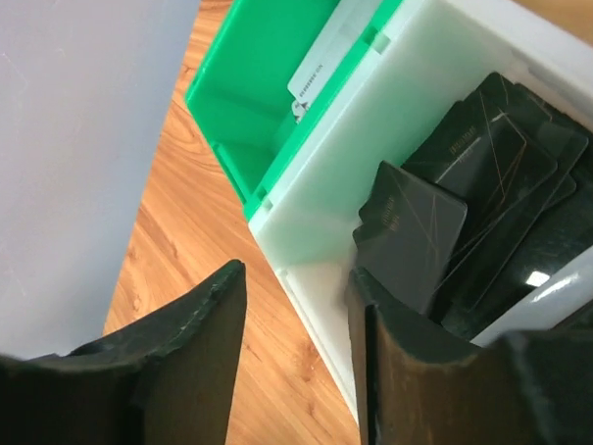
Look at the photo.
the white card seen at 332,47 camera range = 265 mm
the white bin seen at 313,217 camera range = 223 mm
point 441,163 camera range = 199 mm
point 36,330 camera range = 565 mm
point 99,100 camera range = 485 mm
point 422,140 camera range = 212 mm
